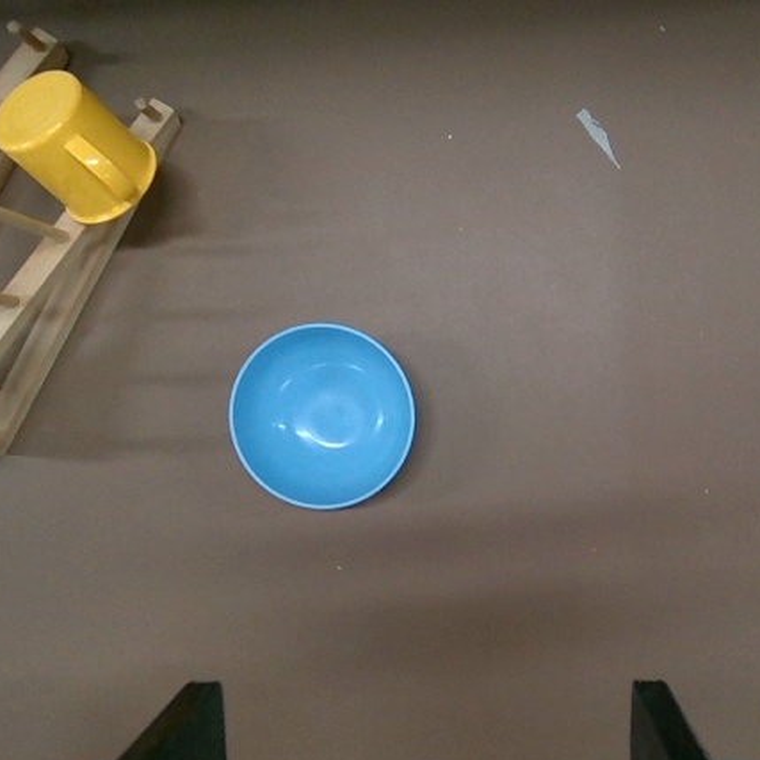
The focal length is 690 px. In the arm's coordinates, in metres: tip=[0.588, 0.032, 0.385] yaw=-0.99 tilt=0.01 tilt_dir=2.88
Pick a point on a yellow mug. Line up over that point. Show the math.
Yellow mug: at (54, 129)
Going straight down, the gripper lands at: (465, 466)
Gap right in the picture ~ -0.247 m
Gap up in the picture ~ 0.229 m
Picture right, in the arm's axes = (cos(yaw), sin(yaw)) = (cos(-0.99), sin(-0.99)) = (0.549, -0.836)
Picture up, in the arm's axes = (-sin(yaw), cos(yaw)) = (0.836, 0.549)
Move = gap right * picture right + gap up * picture up = -0.247 * (0.549, -0.836) + 0.229 * (0.836, 0.549) = (0.056, 0.332) m
Goal = tip + move = (0.588, 0.032) + (0.056, 0.332) = (0.644, 0.364) m
Length of the move = sqrt(0.056**2 + 0.332**2) = 0.337 m
Lined up already (within 0.02 m)? 0.337 >= 0.02, so no
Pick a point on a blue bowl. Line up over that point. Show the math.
Blue bowl: at (323, 413)
Going straight down, the gripper lands at: (465, 466)
Gap right in the picture ~ -0.110 m
Gap up in the picture ~ 0.044 m
Picture right, in the arm's axes = (cos(yaw), sin(yaw)) = (cos(-0.99), sin(-0.99)) = (0.549, -0.836)
Picture up, in the arm's axes = (-sin(yaw), cos(yaw)) = (0.836, 0.549)
Move = gap right * picture right + gap up * picture up = -0.110 * (0.549, -0.836) + 0.044 * (0.836, 0.549) = (-0.024, 0.116) m
Goal = tip + move = (0.588, 0.032) + (-0.024, 0.116) = (0.564, 0.148) m
Length of the move = sqrt((-0.024)**2 + 0.116**2) = 0.118 m
Lined up already (within 0.02 m)? 0.118 >= 0.02, so no
